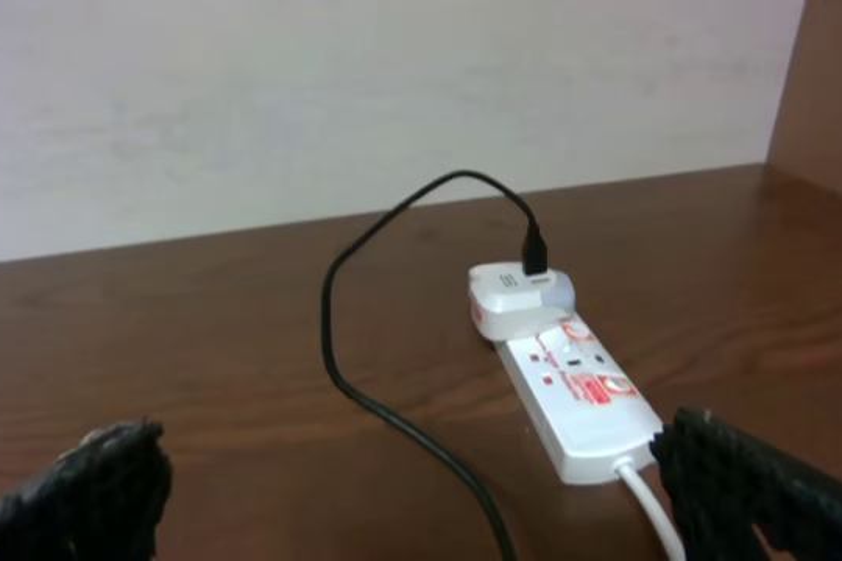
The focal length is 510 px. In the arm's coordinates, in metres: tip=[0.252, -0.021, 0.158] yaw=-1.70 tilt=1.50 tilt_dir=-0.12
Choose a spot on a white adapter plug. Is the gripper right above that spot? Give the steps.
White adapter plug: pixel (515, 296)
Going straight down, the gripper lands: below the picture
Gap right in the picture ≈ 0.067 m
Gap up in the picture ≈ 0.222 m
Picture right, in the arm's axes = (cos(yaw), sin(yaw)) = (cos(-1.70), sin(-1.70)) = (-0.129, -0.992)
Picture up, in the arm's axes = (-sin(yaw), cos(yaw)) = (0.992, -0.129)
Move = gap right * picture right + gap up * picture up = 0.067 * (-0.129, -0.992) + 0.222 * (0.992, -0.129) = (0.212, -0.095) m
New position = tip + move = (0.252, -0.021) + (0.212, -0.095) = (0.464, -0.116) m
Distance to move = sqrt(0.212^2 + (-0.095)^2) = 0.232 m
Lined up (within 0.02 m)? 0.232 >= 0.02, so no
